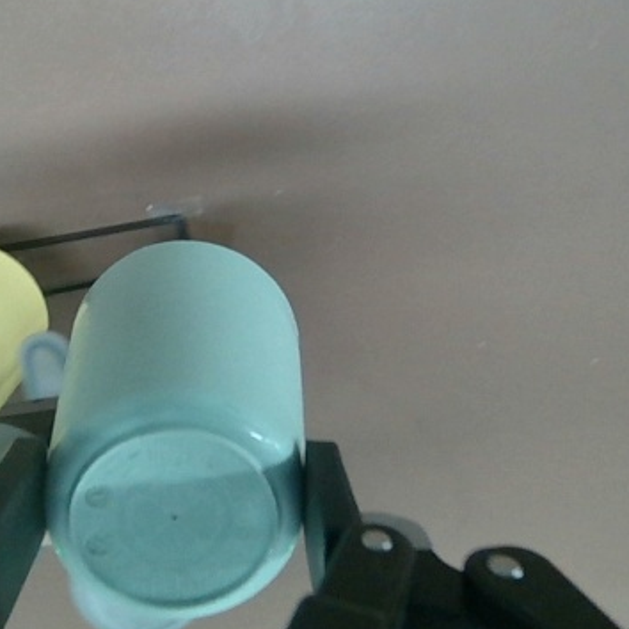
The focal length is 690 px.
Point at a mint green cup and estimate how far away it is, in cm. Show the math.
Position in the image: (175, 514)
Endpoints: (52, 440), (302, 440)
Size in the image = 302 - 52 = 250 px
Actual size ≈ 5.4 cm
Distance = focal length · actual size / size in the image = 690 · 5.4 / 250 = 14.9 cm
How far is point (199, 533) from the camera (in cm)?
14.2
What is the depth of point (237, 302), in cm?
18.3
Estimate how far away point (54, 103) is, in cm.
37.3
